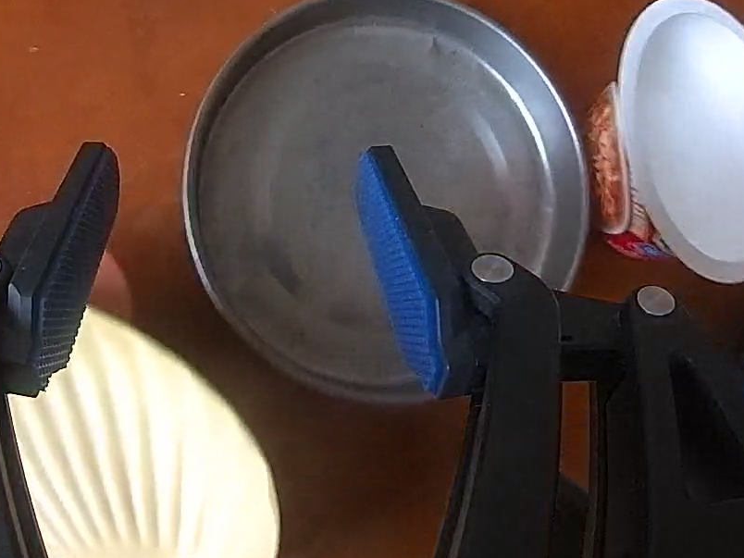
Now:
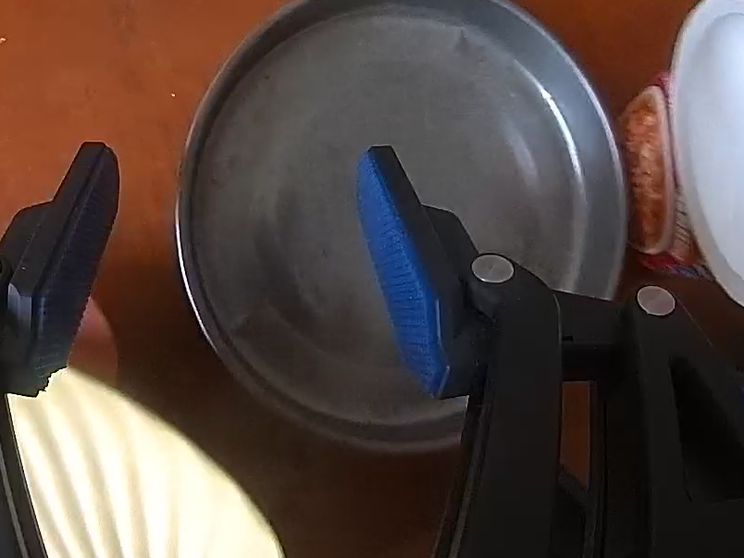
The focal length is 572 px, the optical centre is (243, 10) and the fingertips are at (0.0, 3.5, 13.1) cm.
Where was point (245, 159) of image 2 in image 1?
[244, 149]
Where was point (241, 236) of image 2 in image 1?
[241, 213]
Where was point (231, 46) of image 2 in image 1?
[230, 53]
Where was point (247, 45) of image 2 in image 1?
[242, 52]
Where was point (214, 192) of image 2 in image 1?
[217, 177]
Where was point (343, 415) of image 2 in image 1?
[337, 374]
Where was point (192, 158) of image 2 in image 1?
[196, 150]
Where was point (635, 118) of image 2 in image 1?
[596, 111]
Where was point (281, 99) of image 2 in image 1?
[275, 98]
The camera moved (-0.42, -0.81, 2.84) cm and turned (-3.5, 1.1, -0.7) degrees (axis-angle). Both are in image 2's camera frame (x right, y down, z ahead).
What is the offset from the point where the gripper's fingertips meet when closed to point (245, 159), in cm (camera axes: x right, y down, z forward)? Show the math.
Match in image 1: (244, 149)
Lens distortion: small
With the camera's turn undone = (244, 149) rotated by (3.5, -1.1, 0.7) degrees = (232, 112)
Parallax in y = 112 - 159 = -47 px
Pixels from centre = 112 - 10 = 102 px
Depth = (focal length * move down - pixels from centre * move ahead) / parallax = (572 * (-0.81) - 102 * 2.84) / (-47) = (-463.32 - 289.68) / (-47) = -753 / (-47) = 16.0 cm
Right of the camera = (x - centre x) * depth / focal length = (245 - 243) * 16.0 / 572 = 0.1 cm
Down from the camera = (y - centre y) * depth / focal length = (159 - 10) * 16.0 / 572 = 4.2 cm
From the fingertips = (right, down, depth) - fingertips = (0.1, 4.2, 16.0) - (0.0, 3.5, 13.1) = (0.1, 0.7, 2.9) cm
Between the fingers? no
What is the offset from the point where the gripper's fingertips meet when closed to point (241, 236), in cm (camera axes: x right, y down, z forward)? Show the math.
Match in image 1: (241, 213)
Lens distortion: small
With the camera's turn undone = (241, 213) rotated by (3.5, -1.1, 0.7) degrees = (228, 174)
Parallax in y = 174 - 236 = -62 px
Pixels from centre = 174 - 10 = 164 px
Depth = (focal length * move down - pixels from centre * move ahead) / parallax = (572 * (-0.81) - 164 * 2.84) / (-62) = (-463.32 - 465.76) / (-62) = -929.08 / (-62) = 15.0 cm
Right of the camera: about -0.1 cm
Down from the camera: about 6.3 cm
From the fingertips = (right, down, depth) - fingertips = (-0.1, 6.3, 15.0) - (0.0, 3.5, 13.1) = (-0.1, 2.8, 1.9) cm
Between the fingers? no
